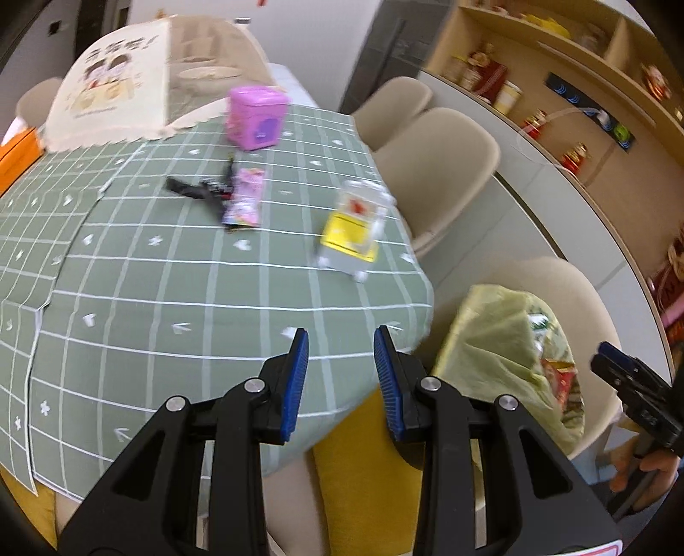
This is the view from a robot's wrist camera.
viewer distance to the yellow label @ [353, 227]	285 millimetres
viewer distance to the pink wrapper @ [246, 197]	286 millimetres
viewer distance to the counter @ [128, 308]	179 millimetres
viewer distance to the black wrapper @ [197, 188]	262 millimetres
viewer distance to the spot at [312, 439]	186 millimetres
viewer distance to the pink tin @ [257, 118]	320 millimetres
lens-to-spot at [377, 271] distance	297 millimetres
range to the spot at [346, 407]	205 millimetres
